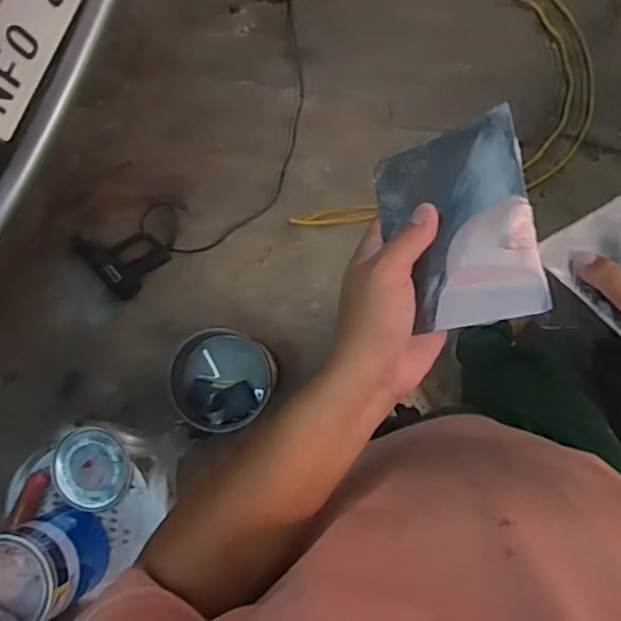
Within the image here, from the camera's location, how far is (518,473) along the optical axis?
411 mm

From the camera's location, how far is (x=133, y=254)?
157.9 centimetres

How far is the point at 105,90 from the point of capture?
1.646 meters

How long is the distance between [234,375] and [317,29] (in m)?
0.987

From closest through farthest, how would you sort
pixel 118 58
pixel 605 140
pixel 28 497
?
1. pixel 28 497
2. pixel 605 140
3. pixel 118 58

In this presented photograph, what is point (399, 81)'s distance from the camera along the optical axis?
1.576 meters

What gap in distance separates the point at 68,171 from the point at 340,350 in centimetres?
146.6

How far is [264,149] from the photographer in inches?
63.82

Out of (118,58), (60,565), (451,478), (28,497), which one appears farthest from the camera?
(118,58)

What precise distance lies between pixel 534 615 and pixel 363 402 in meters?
0.152

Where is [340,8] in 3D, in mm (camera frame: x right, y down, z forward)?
(81, -828, 1589)

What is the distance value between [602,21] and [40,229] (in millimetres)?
1580

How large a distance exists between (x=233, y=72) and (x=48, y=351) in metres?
0.946

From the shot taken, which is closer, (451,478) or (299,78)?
(451,478)

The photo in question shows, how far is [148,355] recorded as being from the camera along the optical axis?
1.603 meters

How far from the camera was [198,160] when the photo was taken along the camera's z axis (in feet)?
5.408

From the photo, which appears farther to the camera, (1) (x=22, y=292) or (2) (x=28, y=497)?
(1) (x=22, y=292)

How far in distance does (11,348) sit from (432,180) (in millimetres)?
1477

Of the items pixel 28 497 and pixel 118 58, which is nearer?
pixel 28 497

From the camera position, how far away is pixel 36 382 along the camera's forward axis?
1634 mm

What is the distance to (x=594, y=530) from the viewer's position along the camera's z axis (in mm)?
346

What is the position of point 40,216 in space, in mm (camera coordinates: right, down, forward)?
(-721, -250, 1546)

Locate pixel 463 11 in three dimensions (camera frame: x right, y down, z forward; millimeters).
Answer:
(399, -779, 1509)
